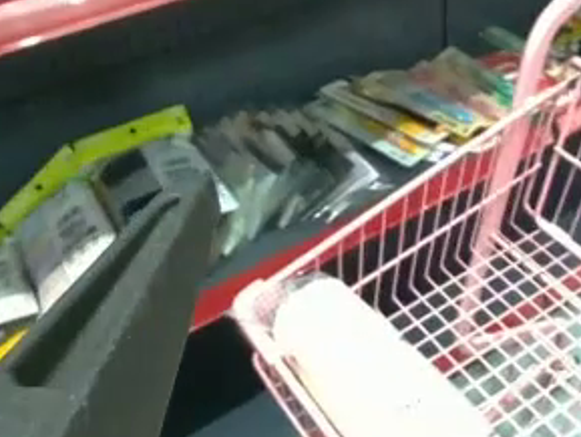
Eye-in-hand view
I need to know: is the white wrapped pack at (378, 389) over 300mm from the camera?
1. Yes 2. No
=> 1. Yes
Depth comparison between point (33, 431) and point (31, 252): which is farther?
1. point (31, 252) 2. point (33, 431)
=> 1. point (31, 252)
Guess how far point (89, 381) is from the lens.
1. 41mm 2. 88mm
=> 2. 88mm
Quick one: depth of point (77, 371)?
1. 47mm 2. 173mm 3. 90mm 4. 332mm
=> 3. 90mm
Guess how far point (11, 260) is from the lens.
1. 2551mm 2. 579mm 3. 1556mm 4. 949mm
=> 4. 949mm
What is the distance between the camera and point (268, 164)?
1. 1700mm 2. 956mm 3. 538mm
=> 2. 956mm
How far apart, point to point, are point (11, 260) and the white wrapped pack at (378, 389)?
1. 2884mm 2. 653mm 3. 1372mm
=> 2. 653mm
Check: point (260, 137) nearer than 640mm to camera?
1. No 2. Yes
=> 1. No
